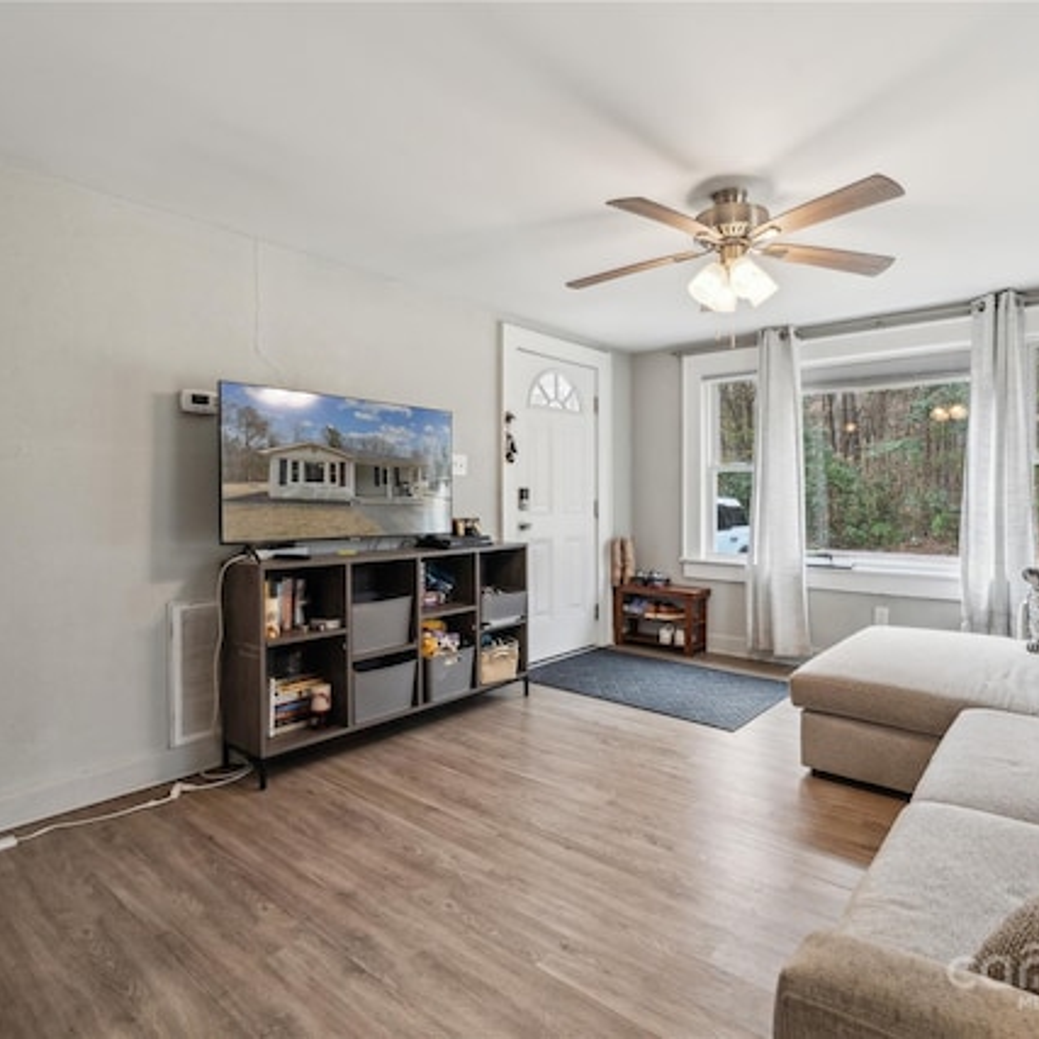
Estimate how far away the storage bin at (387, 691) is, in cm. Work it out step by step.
Edges: (369, 662), (369, 724)
Real span ≈ 28.2 cm
Apparent span = 724 - 662 = 62 px
Focal length ≈ 640 px
Depth = focal length × real span / apparent span = 640 × 28.2 / 62 = 291.1 cm
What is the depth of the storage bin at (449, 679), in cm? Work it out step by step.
Edges: (449, 652), (449, 700)
Real span ≈ 24.3 cm
Apparent span = 700 - 652 = 48 px
Depth = focal length × real span / apparent span = 640 × 24.3 / 48 = 324.0 cm
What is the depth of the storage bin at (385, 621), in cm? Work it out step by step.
Edges: (349, 625), (411, 625)
Real span ≈ 28.5 cm
Apparent span = 411 - 349 = 62 px
Depth = focal length × real span / apparent span = 640 × 28.5 / 62 = 294.2 cm
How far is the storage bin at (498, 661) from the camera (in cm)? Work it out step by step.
Edges: (501, 639), (501, 683)
Real span ≈ 24.4 cm
Apparent span = 683 - 639 = 44 px
Depth = focal length × real span / apparent span = 640 × 24.4 / 44 = 354.9 cm
